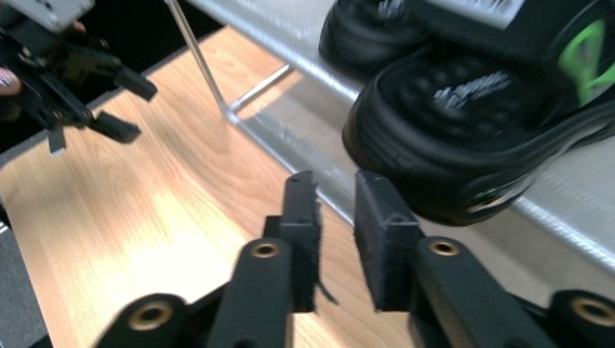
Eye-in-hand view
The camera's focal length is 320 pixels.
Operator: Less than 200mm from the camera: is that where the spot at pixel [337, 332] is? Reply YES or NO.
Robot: NO
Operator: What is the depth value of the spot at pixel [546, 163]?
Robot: approximately 130mm
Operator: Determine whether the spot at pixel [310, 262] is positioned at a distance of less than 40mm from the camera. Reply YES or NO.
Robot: NO
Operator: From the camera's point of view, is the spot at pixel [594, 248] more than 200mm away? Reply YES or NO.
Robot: NO
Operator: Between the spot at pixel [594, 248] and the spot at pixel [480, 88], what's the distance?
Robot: approximately 74mm
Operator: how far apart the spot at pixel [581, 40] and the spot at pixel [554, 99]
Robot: approximately 22mm
